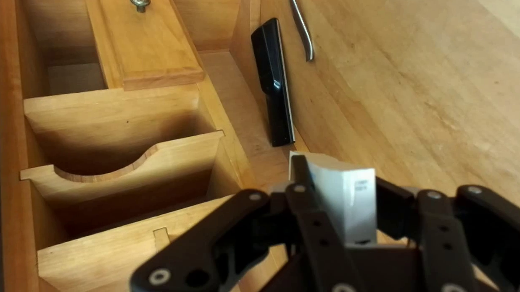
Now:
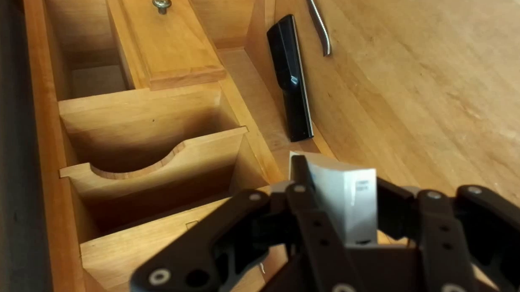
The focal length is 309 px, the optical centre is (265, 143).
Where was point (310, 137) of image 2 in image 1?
[291, 142]
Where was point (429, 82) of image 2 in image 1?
[408, 91]
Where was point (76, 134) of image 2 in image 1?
[43, 134]
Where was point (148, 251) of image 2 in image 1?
[111, 259]
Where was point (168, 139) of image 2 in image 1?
[144, 142]
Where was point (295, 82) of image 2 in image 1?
[278, 87]
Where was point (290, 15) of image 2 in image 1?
[274, 19]
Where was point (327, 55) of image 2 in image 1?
[309, 60]
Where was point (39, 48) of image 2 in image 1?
[7, 43]
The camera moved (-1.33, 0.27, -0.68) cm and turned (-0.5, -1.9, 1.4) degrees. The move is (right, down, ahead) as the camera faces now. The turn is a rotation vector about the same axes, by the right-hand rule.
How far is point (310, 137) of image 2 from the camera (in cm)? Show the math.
In image 1: (291, 142)
Lens distortion: small
Without the rotation = (291, 142) rotated by (0.5, 1.9, -1.4) degrees = (301, 139)
Shift in x = 301 - 310 = -9 px, too small to triangulate
Estimated depth ≈ 46.6 cm
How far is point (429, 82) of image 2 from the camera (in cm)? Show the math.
In image 1: (408, 91)
Lens distortion: small
Without the rotation = (408, 91) rotated by (0.5, 1.9, -1.4) degrees = (419, 84)
Shift in x = 419 - 429 = -10 px
Pixels from centre = 419 - 265 = 154 px
Depth = (focal length × move right - pixels from centre × move ahead) / shift = (309 × (-1.33) - 154 × (-0.68)) / (-10) = (-410.97 - (-104.72)) / (-10) = -306.25 / (-10) = 30.6 cm
